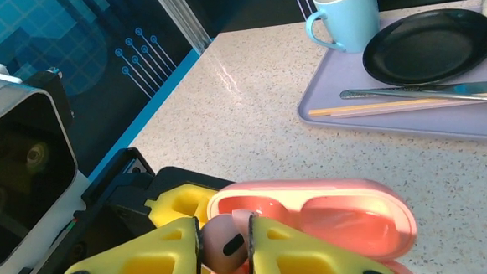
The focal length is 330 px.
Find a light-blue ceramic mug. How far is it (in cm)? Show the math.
Pixel: (344, 10)
Edges: (317, 10), (378, 10)
Span in the image = 378 − 317 = 61 px
Actual span ≈ 9.0 cm
Depth = focal length × actual span ÷ span in the image = 330 × 9.0 ÷ 61 = 48.7 cm
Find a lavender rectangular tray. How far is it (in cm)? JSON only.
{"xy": [344, 82], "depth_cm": 48.1}
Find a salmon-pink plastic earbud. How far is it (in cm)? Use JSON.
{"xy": [223, 245], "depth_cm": 8.1}
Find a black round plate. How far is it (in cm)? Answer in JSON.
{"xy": [428, 45], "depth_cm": 43.1}
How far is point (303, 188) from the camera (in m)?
0.097
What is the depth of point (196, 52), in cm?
88.8
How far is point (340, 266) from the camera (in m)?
0.064
